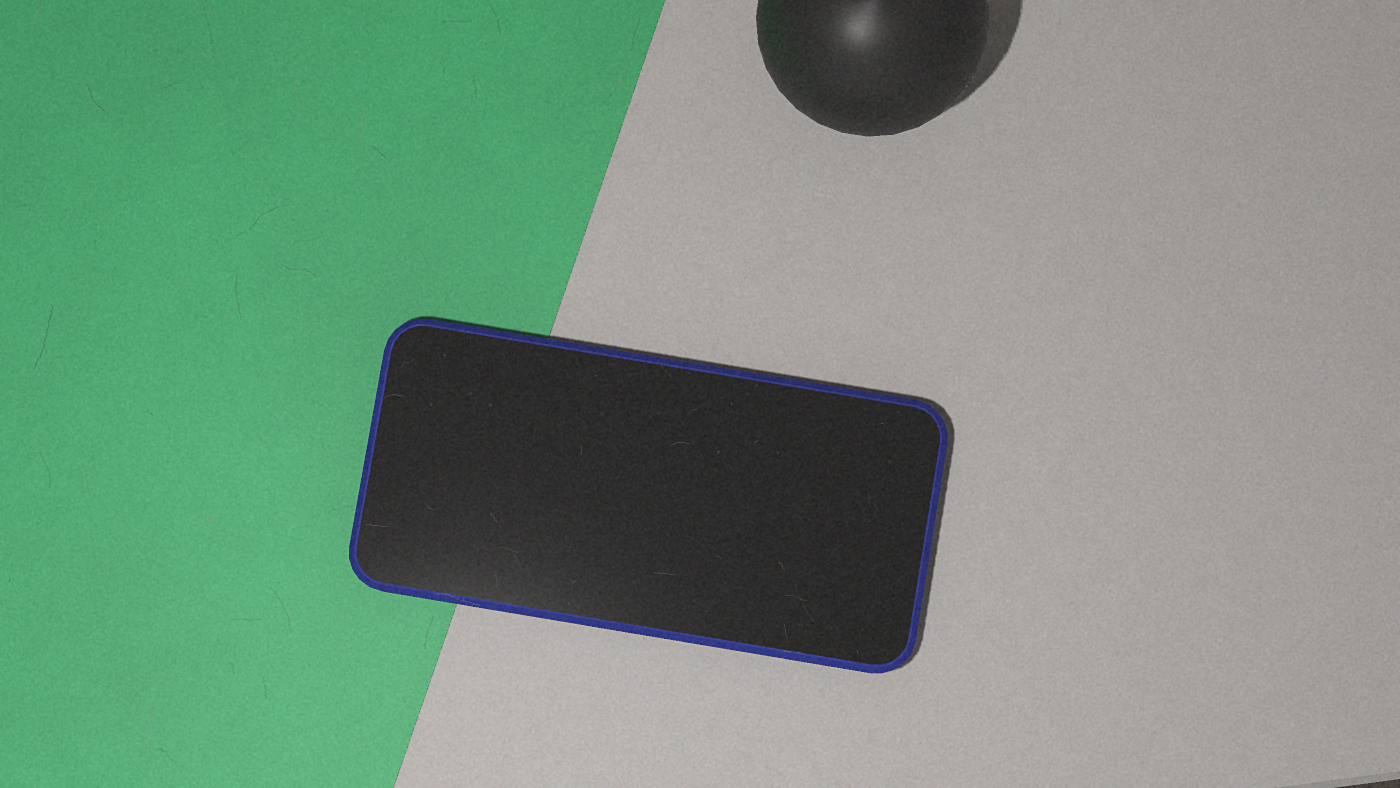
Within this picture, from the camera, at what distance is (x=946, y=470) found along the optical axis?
32.58 inches

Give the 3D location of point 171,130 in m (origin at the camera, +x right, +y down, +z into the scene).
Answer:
(-0.133, -0.066, 0.836)

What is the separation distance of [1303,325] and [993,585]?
101 millimetres

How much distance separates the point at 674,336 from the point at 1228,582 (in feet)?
0.49

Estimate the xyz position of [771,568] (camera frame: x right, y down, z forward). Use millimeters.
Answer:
(18, 43, 816)

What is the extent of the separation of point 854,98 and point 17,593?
0.24 metres

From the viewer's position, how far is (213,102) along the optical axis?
837mm

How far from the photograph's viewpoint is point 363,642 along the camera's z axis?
82.3cm

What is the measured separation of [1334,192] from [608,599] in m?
0.21

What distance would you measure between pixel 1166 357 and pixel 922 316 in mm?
62

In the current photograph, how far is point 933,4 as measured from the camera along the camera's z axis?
78.5 cm

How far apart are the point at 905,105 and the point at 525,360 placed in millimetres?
114

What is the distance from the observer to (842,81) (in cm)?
78.9

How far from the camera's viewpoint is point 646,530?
81.7 centimetres

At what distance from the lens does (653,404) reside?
0.82m

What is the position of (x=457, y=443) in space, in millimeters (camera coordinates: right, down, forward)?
(-60, 12, 819)

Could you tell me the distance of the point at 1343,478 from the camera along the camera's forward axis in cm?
82.7

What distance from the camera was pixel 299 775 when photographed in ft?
2.69
